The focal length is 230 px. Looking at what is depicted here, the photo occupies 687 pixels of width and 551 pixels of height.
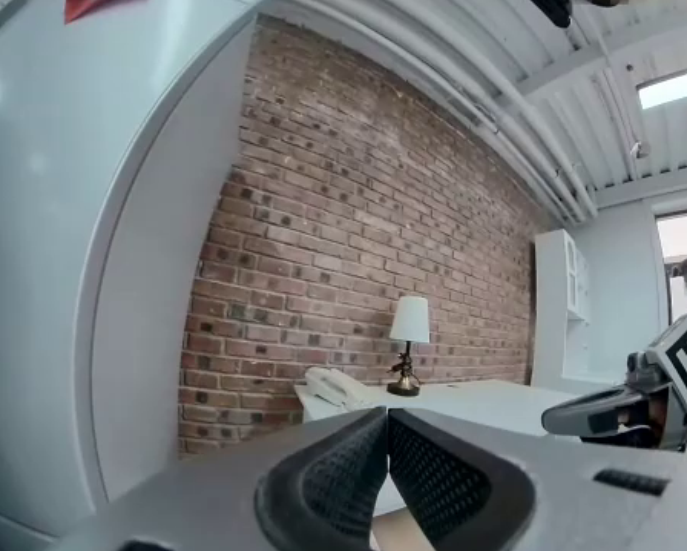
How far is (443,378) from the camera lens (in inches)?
39.91

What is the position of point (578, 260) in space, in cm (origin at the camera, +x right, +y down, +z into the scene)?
(202.6, -18.7, 141.5)

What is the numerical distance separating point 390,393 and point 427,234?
2.486ft

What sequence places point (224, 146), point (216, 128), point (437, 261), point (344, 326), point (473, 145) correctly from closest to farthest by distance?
point (216, 128) → point (224, 146) → point (344, 326) → point (437, 261) → point (473, 145)

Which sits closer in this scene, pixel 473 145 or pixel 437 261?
pixel 437 261

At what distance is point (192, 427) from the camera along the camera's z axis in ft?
1.997

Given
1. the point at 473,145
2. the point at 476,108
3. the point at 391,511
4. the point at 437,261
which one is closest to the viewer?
the point at 391,511

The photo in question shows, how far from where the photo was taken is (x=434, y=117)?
1257 mm

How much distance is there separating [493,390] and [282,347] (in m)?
0.968

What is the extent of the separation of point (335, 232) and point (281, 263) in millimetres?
238

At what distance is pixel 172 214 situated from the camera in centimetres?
36.3

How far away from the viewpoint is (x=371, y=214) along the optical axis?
3.198 ft

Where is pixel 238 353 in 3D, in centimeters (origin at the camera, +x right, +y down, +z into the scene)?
(-34.7, 24.7, 70.9)

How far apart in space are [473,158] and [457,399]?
59.14 inches

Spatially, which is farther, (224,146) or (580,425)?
(224,146)

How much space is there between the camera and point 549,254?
53.21 inches

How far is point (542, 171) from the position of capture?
5.008 ft

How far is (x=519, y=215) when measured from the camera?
5.007ft

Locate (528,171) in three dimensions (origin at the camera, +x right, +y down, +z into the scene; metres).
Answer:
(1.556, -0.956, 1.556)

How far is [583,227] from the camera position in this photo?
1851 mm

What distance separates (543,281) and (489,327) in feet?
2.275

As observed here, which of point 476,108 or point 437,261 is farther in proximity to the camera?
point 476,108

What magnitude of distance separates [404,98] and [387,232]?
0.885 meters
